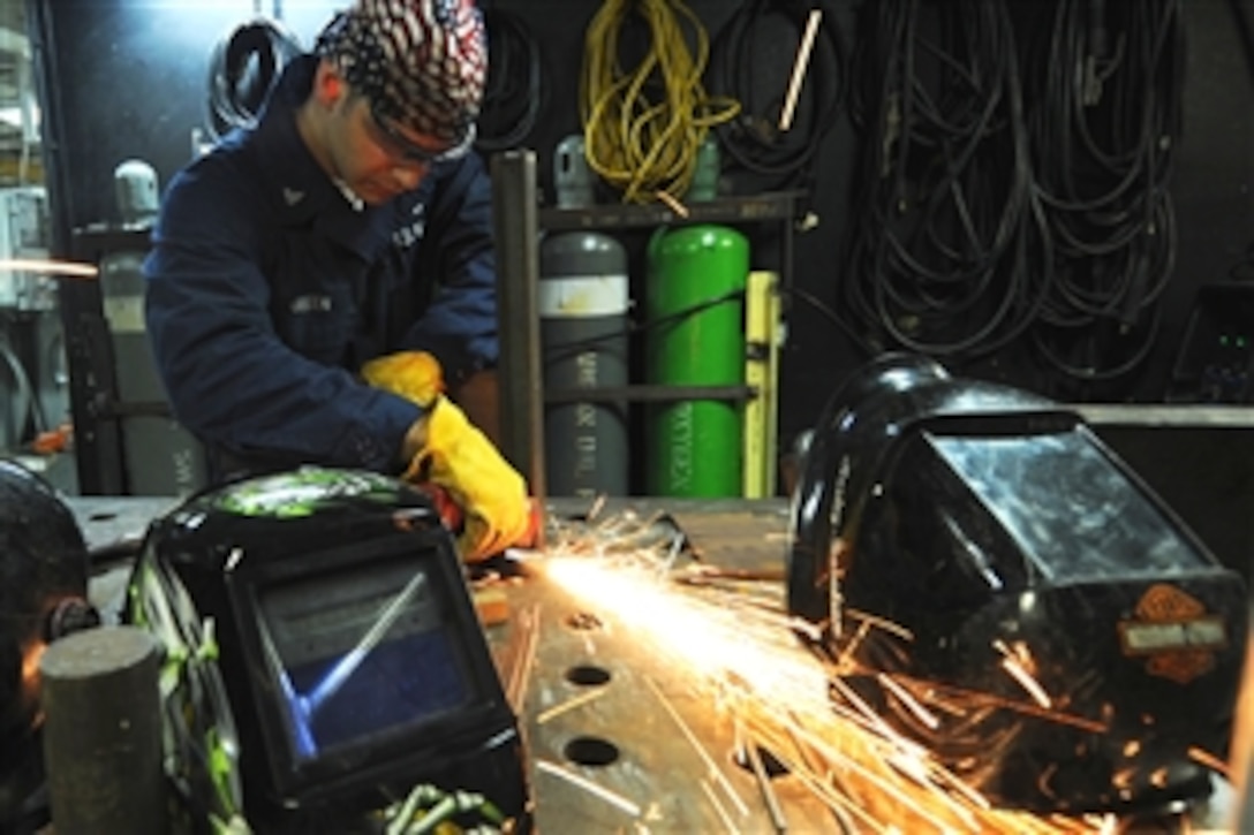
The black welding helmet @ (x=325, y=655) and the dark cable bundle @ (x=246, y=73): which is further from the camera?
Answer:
Of the two, the black welding helmet @ (x=325, y=655) and the dark cable bundle @ (x=246, y=73), the farther is the dark cable bundle.
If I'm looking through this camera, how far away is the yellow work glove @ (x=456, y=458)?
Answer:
The camera sees the yellow work glove @ (x=456, y=458) at a depth of 1.28 meters.
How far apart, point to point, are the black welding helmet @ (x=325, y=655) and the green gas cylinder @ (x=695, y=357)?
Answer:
The black welding helmet @ (x=325, y=655) and the green gas cylinder @ (x=695, y=357) are 1.95 meters apart.
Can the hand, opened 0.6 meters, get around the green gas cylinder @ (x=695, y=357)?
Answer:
Yep
